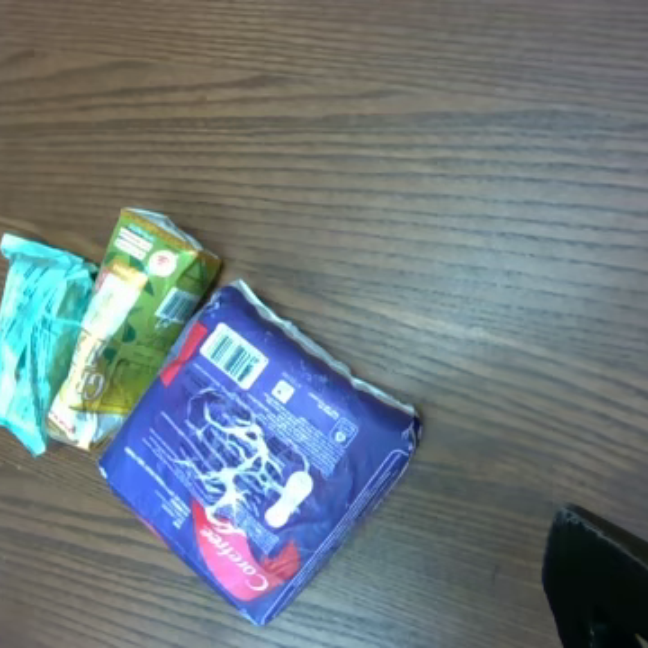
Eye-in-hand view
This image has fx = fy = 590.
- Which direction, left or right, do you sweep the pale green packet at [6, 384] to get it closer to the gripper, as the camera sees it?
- right
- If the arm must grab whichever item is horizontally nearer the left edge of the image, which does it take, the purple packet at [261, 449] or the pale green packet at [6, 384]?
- the pale green packet
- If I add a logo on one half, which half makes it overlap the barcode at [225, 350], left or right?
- left
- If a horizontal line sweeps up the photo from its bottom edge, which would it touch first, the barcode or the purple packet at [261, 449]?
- the purple packet
